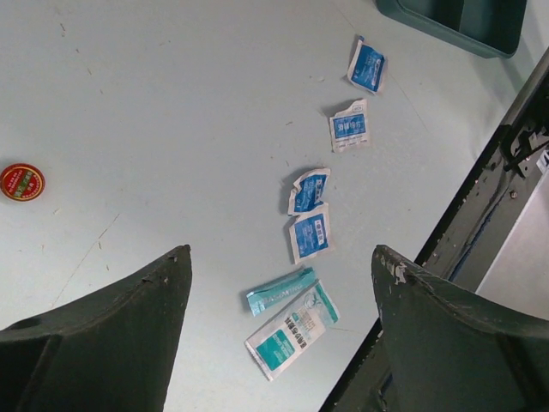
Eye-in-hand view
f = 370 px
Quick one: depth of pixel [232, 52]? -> Depth: 31.3 centimeters.
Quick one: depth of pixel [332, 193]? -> Depth: 38.2 centimeters.
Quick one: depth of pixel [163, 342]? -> Depth: 11.5 centimeters.
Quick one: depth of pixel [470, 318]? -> Depth: 7.5 centimeters.
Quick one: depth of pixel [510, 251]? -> Depth: 54.7 centimeters.
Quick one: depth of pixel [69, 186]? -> Depth: 27.3 centimeters.
